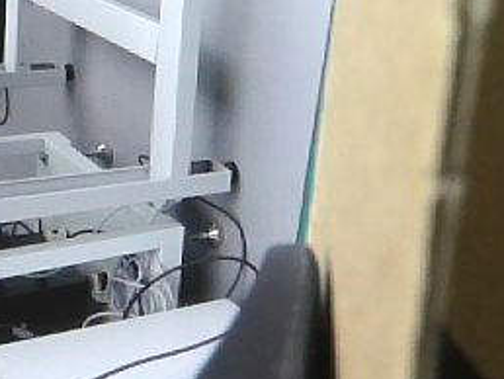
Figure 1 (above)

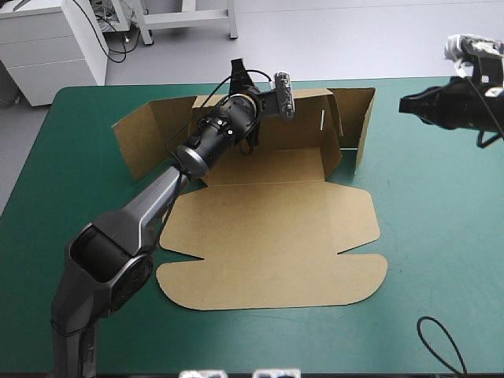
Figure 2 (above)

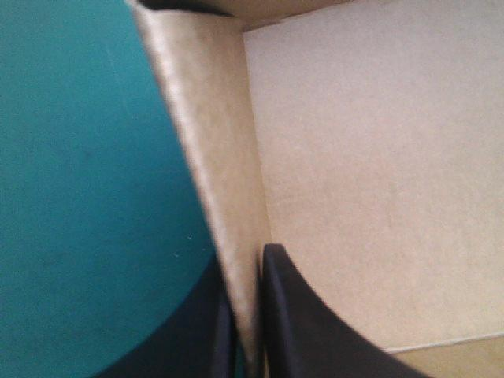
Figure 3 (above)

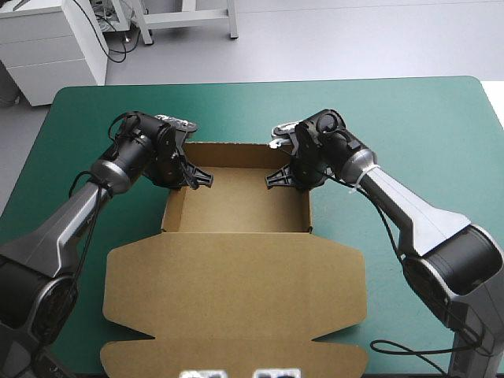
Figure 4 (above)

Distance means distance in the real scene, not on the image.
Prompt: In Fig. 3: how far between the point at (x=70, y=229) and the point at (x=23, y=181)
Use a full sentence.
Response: The real-world distance between the point at (x=70, y=229) and the point at (x=23, y=181) is approximately 0.04 m.

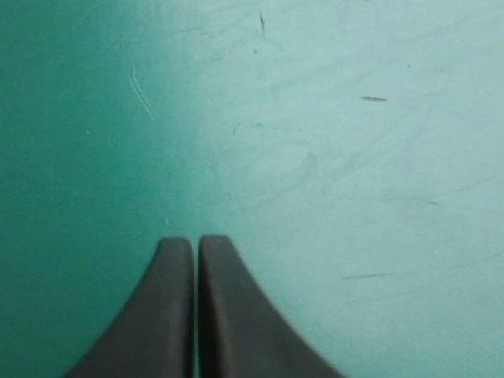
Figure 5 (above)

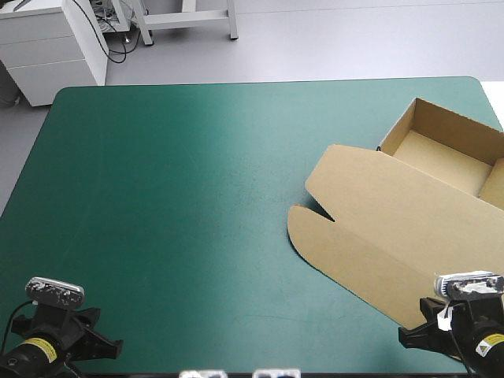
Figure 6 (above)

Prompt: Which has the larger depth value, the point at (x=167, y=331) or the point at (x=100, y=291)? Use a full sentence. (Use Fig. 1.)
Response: As for the point at (x=167, y=331) and the point at (x=100, y=291), the farther away is the point at (x=100, y=291).

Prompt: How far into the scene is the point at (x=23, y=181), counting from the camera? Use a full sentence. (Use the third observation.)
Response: From where the picture was taken, the point at (x=23, y=181) is about 0.24 m away.

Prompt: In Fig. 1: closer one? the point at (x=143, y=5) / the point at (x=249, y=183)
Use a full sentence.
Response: Between the point at (x=249, y=183) and the point at (x=143, y=5), the nearer to the camera turns out to be the point at (x=249, y=183).

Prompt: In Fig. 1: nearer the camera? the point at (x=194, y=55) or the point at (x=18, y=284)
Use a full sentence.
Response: Measured from the camera, the closer of the point at (x=194, y=55) and the point at (x=18, y=284) is the point at (x=194, y=55).

